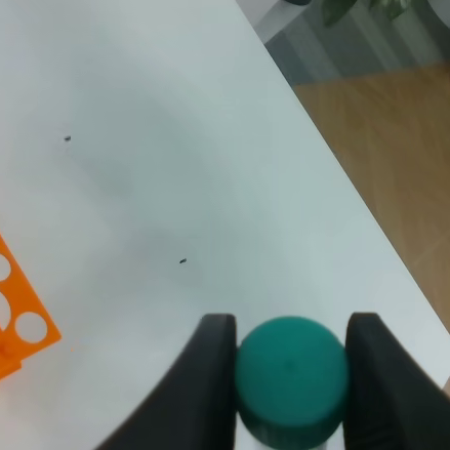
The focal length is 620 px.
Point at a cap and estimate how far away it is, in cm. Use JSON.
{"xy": [290, 373], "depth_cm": 10.7}
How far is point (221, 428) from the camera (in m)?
0.098
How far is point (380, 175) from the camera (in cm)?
246.3
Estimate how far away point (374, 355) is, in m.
0.102
